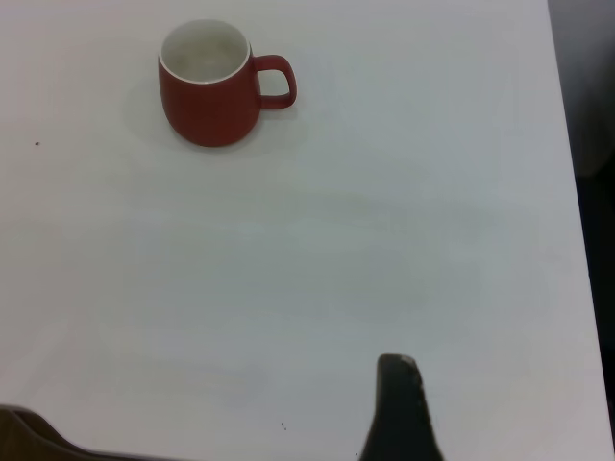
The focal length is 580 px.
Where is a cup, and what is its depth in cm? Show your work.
Pixel: (209, 84)
Edge pixels: (182, 25), (252, 128)
Size in the image = √((252 − 182)² + (128 − 25)²) = 125 px
Physical size ≈ 11.2 cm
Depth = focal length × physical size ÷ size in the image = 580 × 11.2 ÷ 125 = 52.0 cm
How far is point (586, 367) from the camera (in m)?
0.48
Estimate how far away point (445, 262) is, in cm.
52.6
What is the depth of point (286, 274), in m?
0.52
